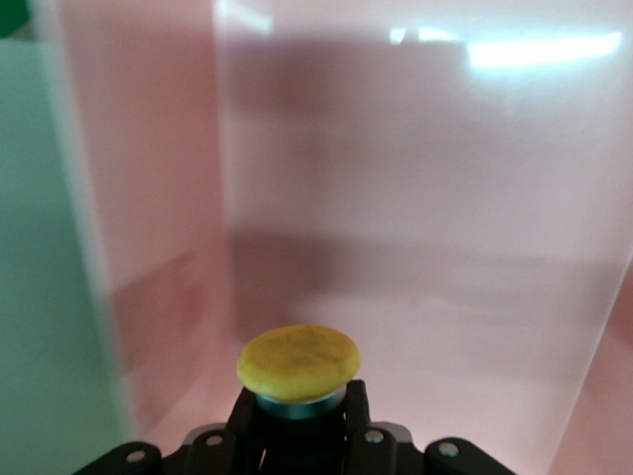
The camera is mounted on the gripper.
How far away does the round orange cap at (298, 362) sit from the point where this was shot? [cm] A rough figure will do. About 13 centimeters
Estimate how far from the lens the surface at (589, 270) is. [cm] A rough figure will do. About 22 centimeters
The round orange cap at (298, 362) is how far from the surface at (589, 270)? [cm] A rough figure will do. About 17 centimeters
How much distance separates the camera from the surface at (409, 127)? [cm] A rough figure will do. About 21 centimeters
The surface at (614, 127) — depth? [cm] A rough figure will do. About 19 centimeters
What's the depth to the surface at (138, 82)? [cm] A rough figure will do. About 16 centimeters
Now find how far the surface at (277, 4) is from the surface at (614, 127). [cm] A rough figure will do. About 17 centimeters
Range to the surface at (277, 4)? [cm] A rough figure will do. About 20 centimeters
